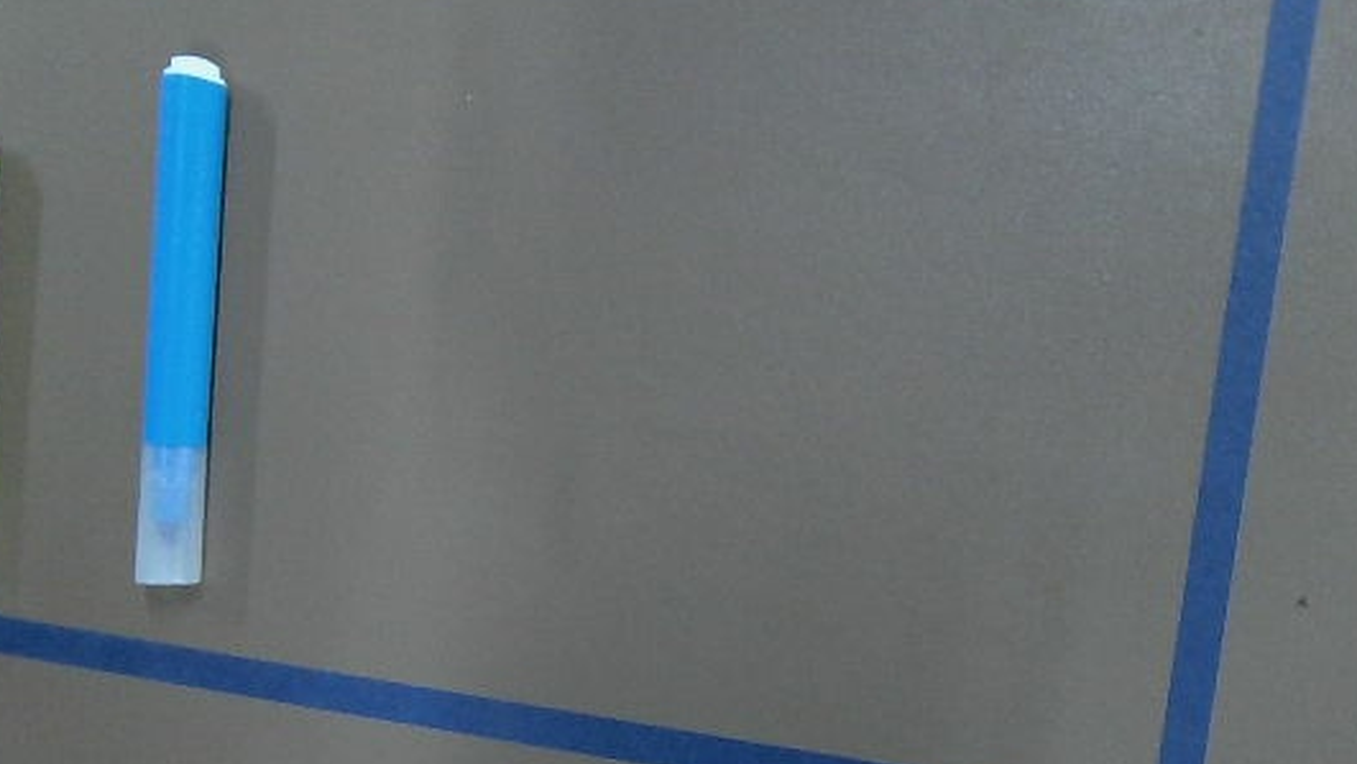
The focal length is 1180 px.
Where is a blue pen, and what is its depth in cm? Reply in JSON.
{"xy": [182, 320], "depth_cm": 29.7}
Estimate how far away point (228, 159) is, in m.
0.307
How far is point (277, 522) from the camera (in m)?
0.304
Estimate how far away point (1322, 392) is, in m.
0.268
